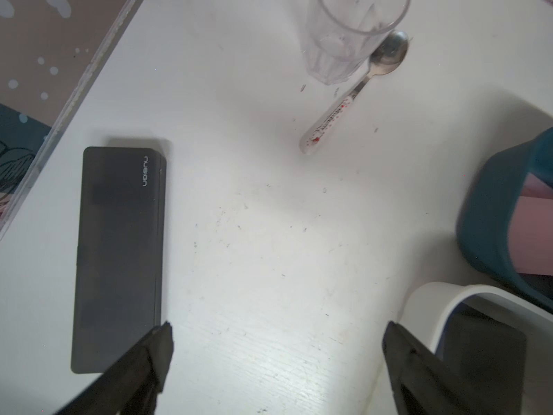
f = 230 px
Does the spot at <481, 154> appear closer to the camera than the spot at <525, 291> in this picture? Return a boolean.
False
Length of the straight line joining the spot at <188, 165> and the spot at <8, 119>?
~19 cm.
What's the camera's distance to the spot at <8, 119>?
~25 cm.
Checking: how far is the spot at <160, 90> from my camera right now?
~26 cm.
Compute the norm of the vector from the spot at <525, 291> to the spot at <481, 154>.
~16 cm.
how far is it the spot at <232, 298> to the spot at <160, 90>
~23 cm.
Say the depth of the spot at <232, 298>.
~25 cm.
